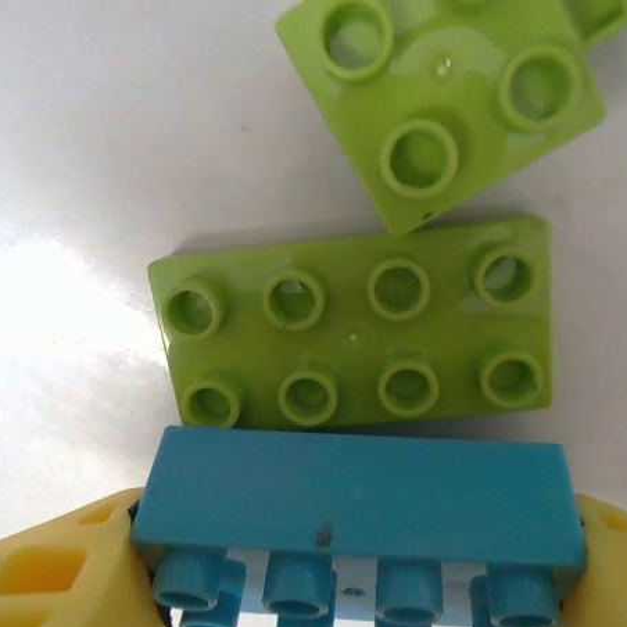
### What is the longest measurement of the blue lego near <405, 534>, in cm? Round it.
6

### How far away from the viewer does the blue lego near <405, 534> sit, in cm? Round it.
8

